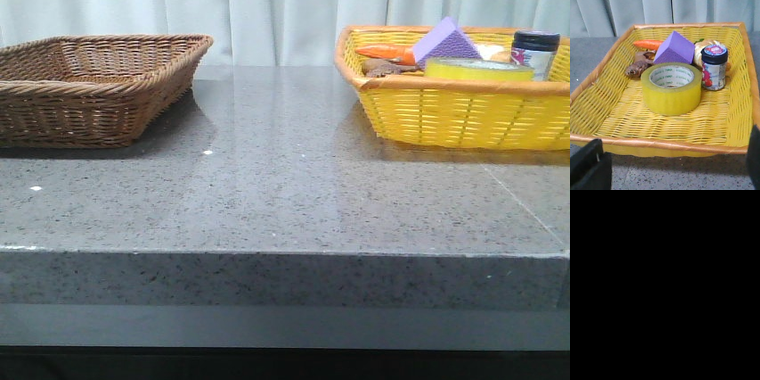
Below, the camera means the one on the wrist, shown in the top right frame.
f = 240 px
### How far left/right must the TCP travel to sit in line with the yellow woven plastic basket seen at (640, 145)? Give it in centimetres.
That's 4.2 centimetres left.

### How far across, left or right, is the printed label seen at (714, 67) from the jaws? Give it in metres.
Probably 0.073 metres right.

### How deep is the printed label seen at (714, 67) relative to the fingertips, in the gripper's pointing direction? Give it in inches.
Around 12.7 inches forward.

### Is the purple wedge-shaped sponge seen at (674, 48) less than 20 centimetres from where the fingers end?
No.

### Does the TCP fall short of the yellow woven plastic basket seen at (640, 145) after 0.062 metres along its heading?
Yes.

